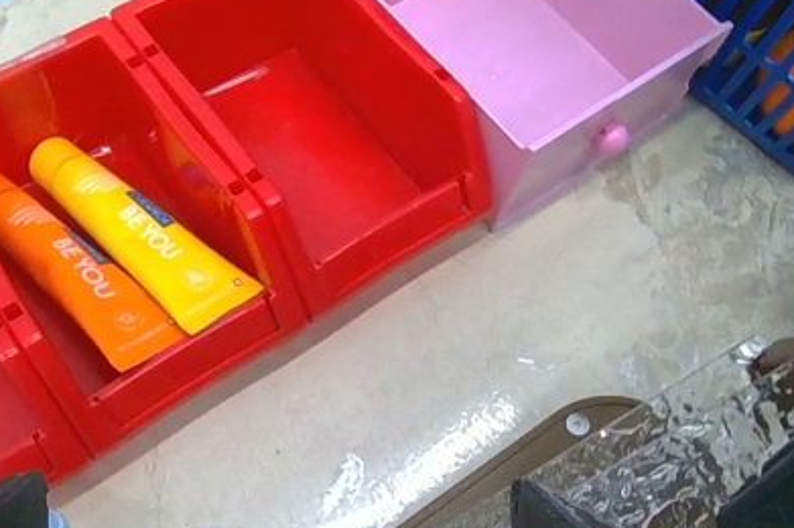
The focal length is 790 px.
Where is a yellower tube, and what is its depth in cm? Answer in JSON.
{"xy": [173, 265], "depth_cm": 38.2}
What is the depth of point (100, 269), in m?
0.383
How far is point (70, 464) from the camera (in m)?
0.352
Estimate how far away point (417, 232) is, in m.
0.407
